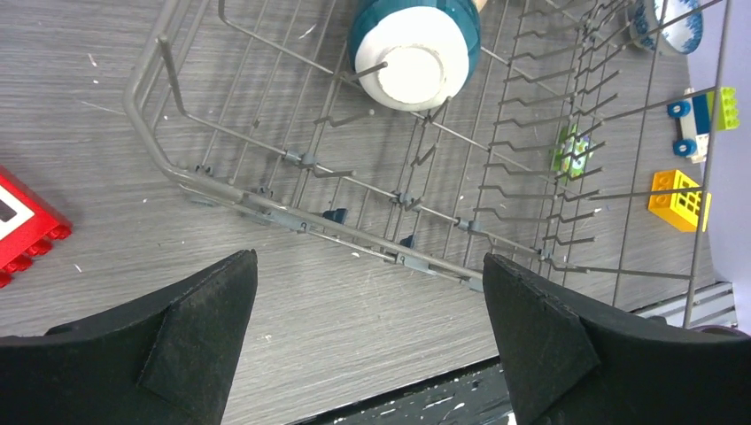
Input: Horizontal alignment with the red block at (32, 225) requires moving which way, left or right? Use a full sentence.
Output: With respect to the fingers, the red block at (32, 225) is located on the left.
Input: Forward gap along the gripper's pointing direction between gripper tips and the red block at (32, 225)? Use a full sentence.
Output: Along the tool axis, the red block at (32, 225) sits beyond the tool tip by 7.9cm.
